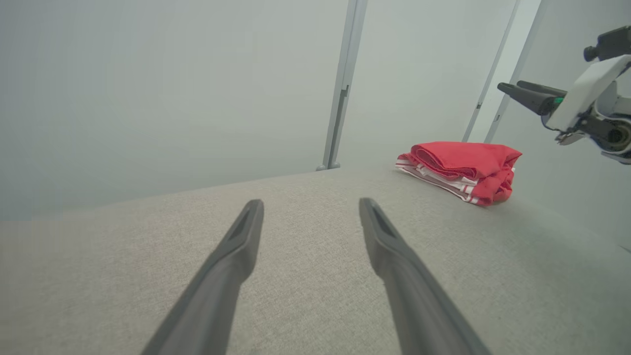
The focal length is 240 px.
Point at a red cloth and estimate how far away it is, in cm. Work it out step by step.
Pixel: (480, 161)
Endpoints: (407, 153), (512, 180)
Apparent span = √((512 − 407)² + (180 − 153)²) = 108 px
Physical span ≈ 22.0 cm
Depth = focal length × physical span ÷ apparent span = 240 × 22.0 ÷ 108 = 48.9 cm
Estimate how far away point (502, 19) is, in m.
1.07
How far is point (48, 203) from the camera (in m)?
0.49
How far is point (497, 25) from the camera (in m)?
1.07
